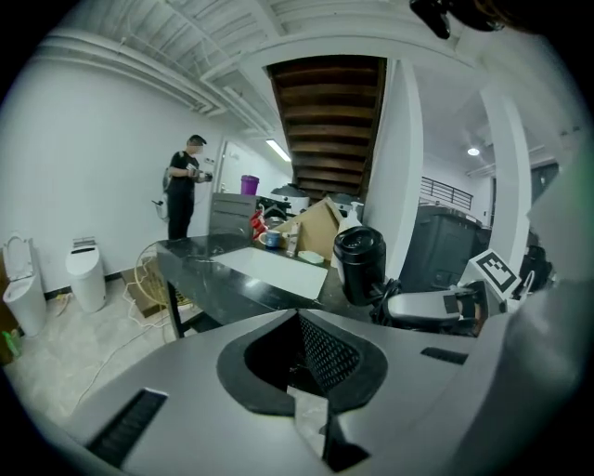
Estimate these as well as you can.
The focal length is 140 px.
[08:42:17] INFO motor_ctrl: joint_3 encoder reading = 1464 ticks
Where along the depth axis is pixel [309, 358], counting from the camera?
Answer:
Around 3.3 in
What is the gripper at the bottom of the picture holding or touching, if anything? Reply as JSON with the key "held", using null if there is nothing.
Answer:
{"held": null}
Checking: how far is the point at [361, 265] from my camera right now?
Answer:
Around 6.4 in
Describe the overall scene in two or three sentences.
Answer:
This is a wide, fisheye view of a white-walled room with exposed ceiling beams and the underside of a wooden staircase. A dark table holding assorted items stands in the middle, with a person dressed in black behind it. Two white toilets are on the left and a large dark bin is on the right.
Camera-to-pixel [320, 302] range?
Answer:
Around 13.5 in
How much more distant from the viewpoint is pixel [322, 125] than pixel [233, 284]?
Answer:
Around 53.2 in
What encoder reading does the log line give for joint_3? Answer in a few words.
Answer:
1464 ticks
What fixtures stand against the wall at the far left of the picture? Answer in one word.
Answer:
Toilets
